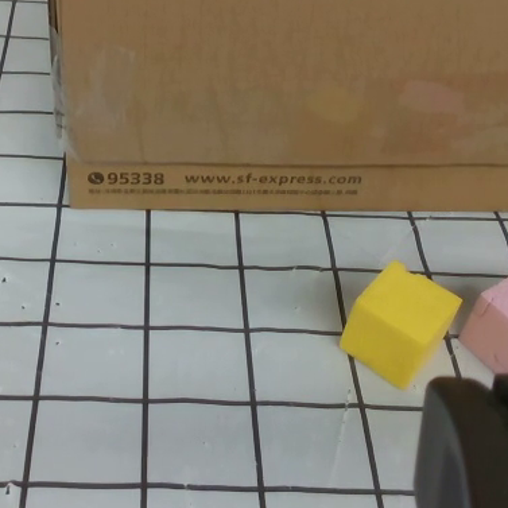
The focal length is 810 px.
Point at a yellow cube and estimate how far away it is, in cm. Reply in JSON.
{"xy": [402, 317], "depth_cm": 36.6}
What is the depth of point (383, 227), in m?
0.46
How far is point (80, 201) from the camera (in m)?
0.45
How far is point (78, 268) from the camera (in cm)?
42.6
